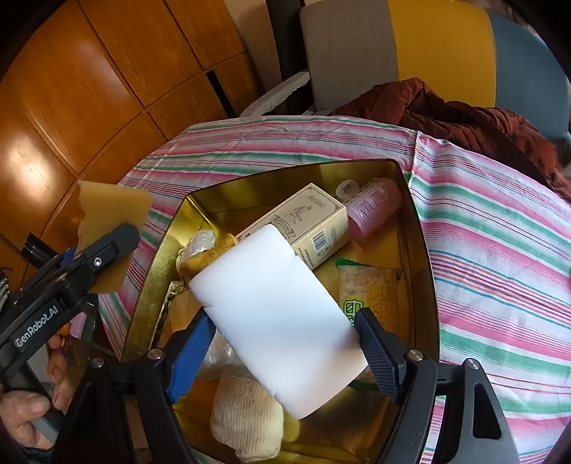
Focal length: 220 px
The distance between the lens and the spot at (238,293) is 0.105 m.
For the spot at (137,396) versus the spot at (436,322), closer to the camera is the spot at (137,396).
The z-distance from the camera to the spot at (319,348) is 0.101 m.
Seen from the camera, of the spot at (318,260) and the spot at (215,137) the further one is the spot at (215,137).
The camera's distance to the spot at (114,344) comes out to 0.256 m.
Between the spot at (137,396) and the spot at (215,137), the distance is 0.573 m.
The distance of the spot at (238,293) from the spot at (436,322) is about 0.117 m.
